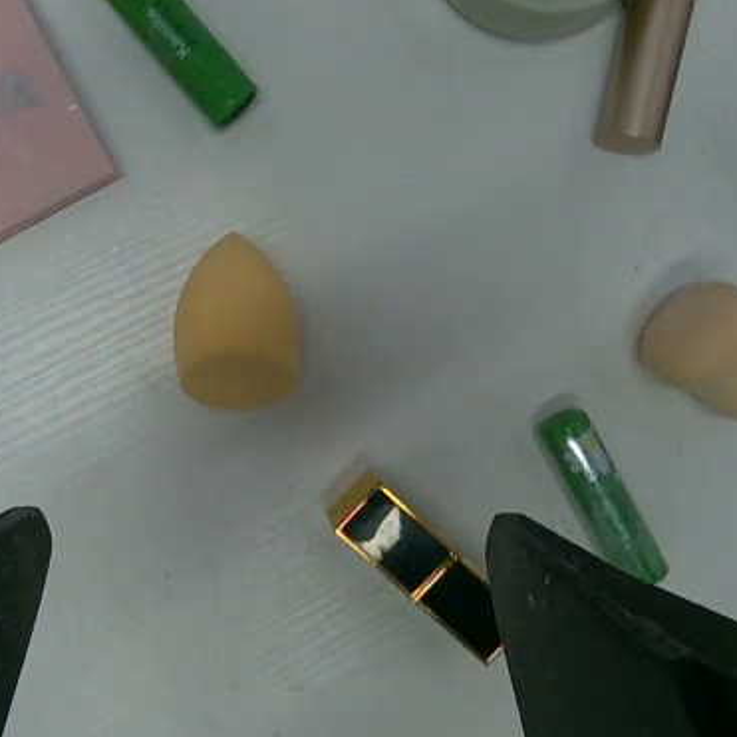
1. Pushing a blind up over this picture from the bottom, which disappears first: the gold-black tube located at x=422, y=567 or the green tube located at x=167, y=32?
the gold-black tube
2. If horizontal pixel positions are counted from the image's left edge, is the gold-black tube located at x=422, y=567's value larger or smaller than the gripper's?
larger
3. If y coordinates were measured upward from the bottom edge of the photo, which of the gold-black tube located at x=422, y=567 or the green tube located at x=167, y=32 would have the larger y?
the green tube
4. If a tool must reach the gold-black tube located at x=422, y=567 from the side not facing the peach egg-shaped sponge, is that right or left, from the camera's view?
right
